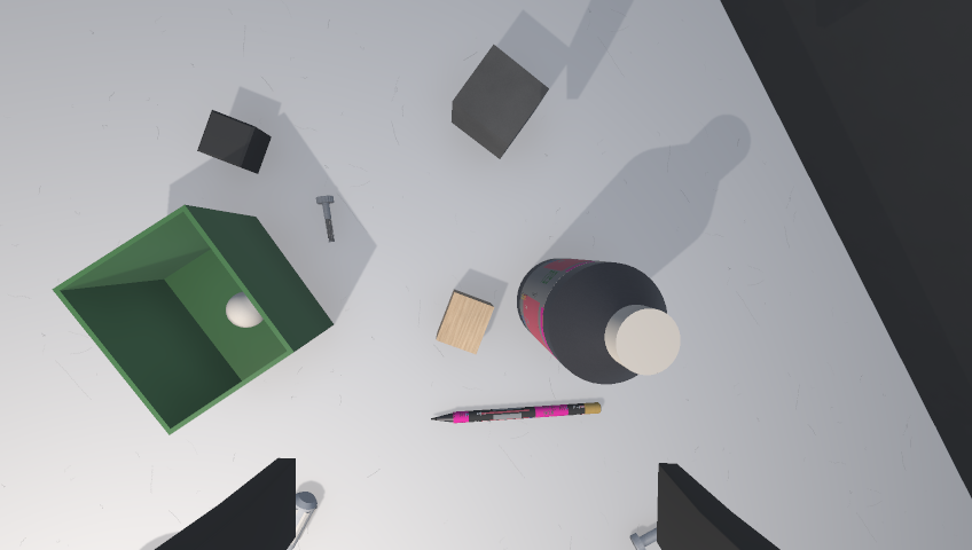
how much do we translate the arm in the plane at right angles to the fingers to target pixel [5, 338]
left: 0.34 meters, up: 0.01 meters
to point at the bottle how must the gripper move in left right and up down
right: 0.06 meters, up: 0.04 meters
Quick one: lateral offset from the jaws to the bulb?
left: 0.16 meters
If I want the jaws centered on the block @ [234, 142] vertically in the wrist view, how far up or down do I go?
up: 0.14 meters
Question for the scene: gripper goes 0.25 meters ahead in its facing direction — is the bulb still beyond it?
nope
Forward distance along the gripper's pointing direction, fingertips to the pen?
0.21 meters
